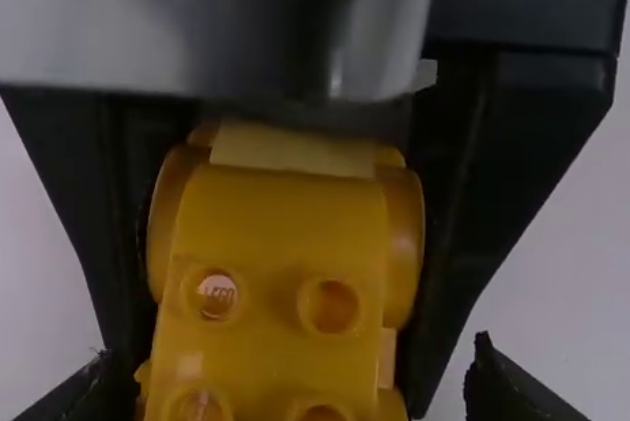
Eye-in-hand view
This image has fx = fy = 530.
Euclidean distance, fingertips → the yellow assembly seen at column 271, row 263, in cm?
2.7

